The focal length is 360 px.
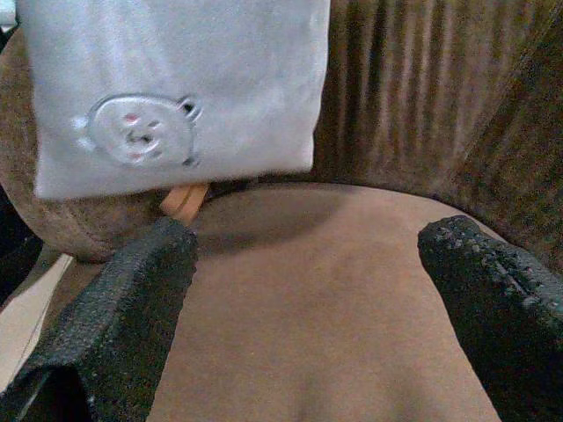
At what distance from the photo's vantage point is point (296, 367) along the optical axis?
353 millimetres

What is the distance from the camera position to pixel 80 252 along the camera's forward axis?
44.6 centimetres

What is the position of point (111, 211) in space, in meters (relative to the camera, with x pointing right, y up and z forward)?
(-0.204, -0.005, 0.430)

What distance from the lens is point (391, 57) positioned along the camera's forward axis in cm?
48.9

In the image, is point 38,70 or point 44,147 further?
point 44,147

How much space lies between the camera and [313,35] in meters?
0.296

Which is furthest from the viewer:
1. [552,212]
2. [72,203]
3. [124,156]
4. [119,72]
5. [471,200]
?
[471,200]

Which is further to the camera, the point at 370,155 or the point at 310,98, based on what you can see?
the point at 370,155

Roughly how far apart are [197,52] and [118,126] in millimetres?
85

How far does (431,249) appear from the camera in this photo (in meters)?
0.098

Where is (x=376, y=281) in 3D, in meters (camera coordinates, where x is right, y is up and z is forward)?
(0.118, -0.091, 0.433)

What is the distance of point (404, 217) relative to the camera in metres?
0.537

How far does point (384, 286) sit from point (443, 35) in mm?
339

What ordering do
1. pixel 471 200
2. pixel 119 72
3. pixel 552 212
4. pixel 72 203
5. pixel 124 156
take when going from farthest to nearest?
pixel 471 200
pixel 552 212
pixel 72 203
pixel 124 156
pixel 119 72

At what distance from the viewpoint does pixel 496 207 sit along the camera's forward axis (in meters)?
0.517

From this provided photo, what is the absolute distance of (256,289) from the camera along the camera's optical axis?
423 millimetres

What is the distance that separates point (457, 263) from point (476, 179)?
19.86 inches

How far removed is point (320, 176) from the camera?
1.930 feet

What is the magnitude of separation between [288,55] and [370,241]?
0.285 metres

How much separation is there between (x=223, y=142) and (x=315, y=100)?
9.6 centimetres

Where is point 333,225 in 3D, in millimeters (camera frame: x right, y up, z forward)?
(78, -27, 511)

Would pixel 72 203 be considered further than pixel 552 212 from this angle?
No

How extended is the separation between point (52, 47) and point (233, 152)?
0.154 m
